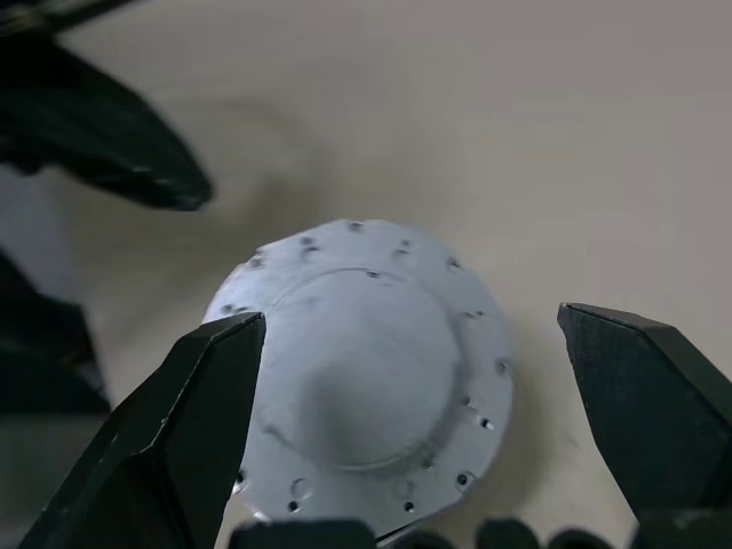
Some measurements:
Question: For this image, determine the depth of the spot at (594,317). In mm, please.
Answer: about 89 millimeters

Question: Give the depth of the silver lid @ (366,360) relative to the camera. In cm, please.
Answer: about 11.5 centimeters

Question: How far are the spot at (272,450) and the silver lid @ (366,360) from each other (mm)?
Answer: about 32 millimeters

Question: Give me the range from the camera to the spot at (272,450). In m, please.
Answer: about 0.112 meters

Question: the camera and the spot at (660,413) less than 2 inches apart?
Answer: no

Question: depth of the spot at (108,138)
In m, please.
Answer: about 0.132 meters

